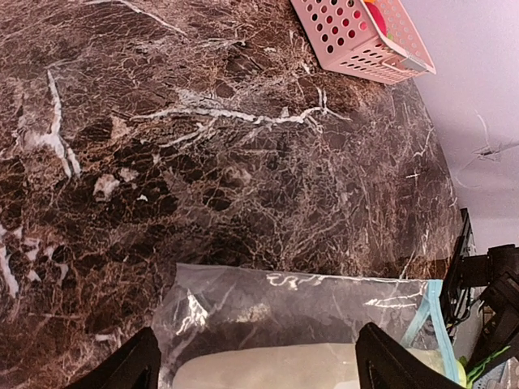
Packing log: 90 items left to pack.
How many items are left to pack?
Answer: There are 90 items left to pack.
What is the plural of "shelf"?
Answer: Shelves
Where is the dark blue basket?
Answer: The basket is pink, at the top right.
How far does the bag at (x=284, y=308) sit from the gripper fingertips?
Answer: roughly 103 mm
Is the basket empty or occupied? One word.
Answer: Occupied
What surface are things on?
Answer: They are on a dark brown surface with pale, marble-like veins.
